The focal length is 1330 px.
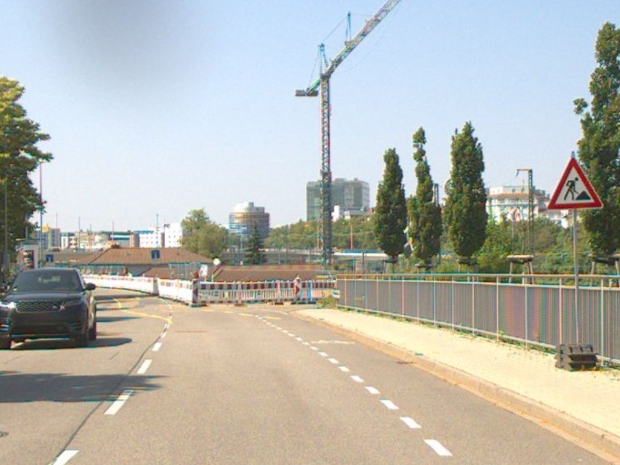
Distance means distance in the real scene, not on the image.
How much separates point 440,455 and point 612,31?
16086mm

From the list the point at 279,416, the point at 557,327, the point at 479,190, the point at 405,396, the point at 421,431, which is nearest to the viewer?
the point at 421,431

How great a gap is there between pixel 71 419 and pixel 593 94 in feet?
48.4

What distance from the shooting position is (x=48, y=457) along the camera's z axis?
1112 centimetres

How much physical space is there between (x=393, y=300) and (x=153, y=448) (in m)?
29.9

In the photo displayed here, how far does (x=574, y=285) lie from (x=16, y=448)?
463 inches

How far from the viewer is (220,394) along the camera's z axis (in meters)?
17.1

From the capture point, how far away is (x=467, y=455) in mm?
11260

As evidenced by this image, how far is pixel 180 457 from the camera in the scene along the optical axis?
11000 mm

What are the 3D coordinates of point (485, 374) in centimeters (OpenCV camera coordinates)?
(247, 191, 1861)

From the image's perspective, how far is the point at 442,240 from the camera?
4642cm

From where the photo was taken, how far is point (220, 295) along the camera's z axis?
6193 centimetres

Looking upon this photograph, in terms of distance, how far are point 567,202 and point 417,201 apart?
27580mm

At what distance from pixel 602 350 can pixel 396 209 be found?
1351 inches

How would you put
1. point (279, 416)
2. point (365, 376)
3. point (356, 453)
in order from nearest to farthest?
1. point (356, 453)
2. point (279, 416)
3. point (365, 376)

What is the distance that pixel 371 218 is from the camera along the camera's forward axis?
5348cm

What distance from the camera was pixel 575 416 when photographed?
44.0ft

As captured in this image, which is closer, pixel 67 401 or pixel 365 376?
pixel 67 401

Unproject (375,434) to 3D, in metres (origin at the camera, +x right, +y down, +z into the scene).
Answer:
(0.63, 1.83, 12.56)

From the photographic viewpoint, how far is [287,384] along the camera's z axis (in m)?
18.4

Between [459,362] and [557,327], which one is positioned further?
[557,327]

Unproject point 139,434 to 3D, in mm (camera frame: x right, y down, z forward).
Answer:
(-1625, 1835, 12704)
